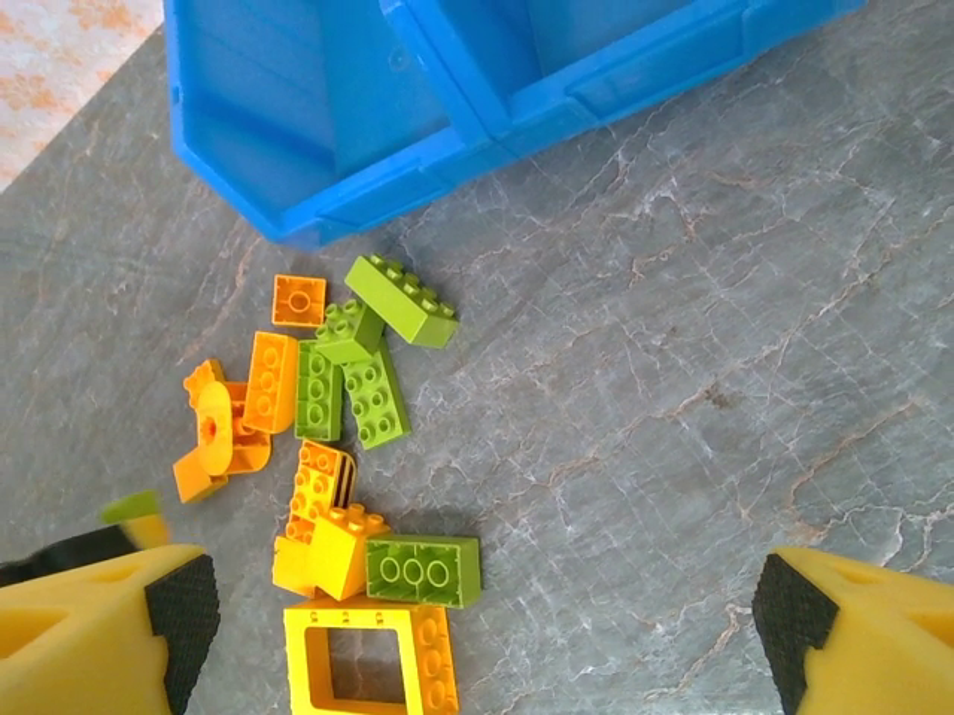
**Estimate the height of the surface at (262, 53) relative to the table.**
Its height is 5.4 cm.

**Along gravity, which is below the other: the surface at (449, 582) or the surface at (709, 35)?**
The surface at (449, 582) is lower.

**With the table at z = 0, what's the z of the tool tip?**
The tips are 19.7 cm up.

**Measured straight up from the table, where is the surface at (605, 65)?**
It's 5.8 cm up.

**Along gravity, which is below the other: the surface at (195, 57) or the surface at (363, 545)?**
It's the surface at (363, 545).

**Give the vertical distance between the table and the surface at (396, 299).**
Its height is 3.1 cm.

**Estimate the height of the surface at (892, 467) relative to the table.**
It's 0.0 cm up.

